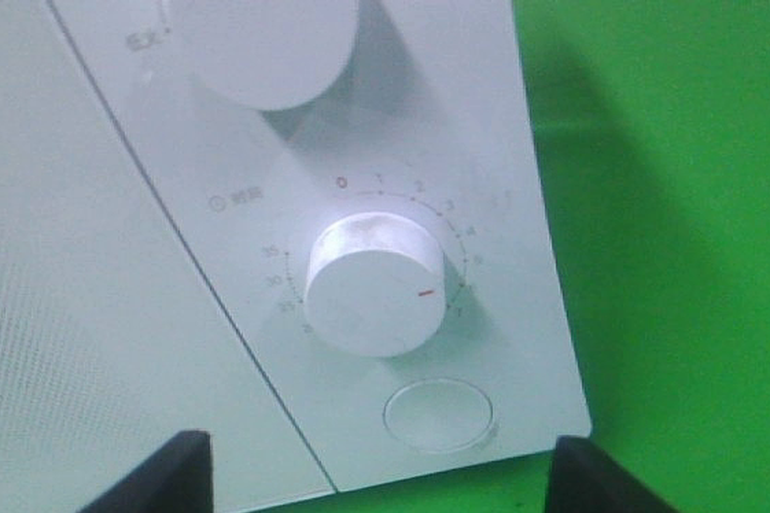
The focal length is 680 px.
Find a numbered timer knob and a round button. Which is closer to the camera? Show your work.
Numbered timer knob: pixel (376, 266), depth ≈ 16.4 cm
Round button: pixel (441, 414), depth ≈ 21.4 cm
Comparison: 16.4 < 21.4
Closer: numbered timer knob
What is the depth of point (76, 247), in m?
0.181
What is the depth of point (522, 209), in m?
0.172
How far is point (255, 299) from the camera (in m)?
0.189
